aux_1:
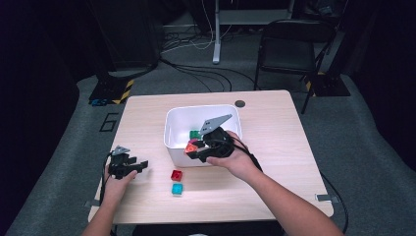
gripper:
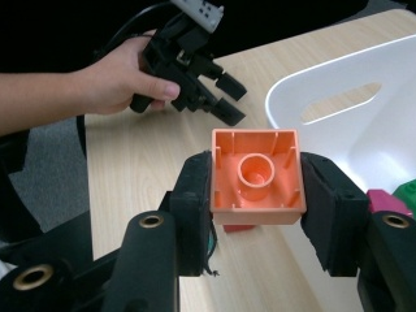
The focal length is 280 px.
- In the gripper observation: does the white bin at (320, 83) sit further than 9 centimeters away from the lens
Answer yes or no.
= Yes
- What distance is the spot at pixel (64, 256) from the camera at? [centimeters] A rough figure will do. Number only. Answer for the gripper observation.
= 37
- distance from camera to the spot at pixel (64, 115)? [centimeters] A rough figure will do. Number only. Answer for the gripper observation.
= 34
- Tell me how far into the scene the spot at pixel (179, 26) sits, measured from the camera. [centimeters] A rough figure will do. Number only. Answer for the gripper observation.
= 29
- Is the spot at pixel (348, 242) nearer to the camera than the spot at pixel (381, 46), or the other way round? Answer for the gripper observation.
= spot at pixel (348, 242)
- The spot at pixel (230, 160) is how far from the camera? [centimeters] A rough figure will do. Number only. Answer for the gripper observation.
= 11
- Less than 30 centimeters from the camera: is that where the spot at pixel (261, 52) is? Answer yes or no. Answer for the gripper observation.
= No
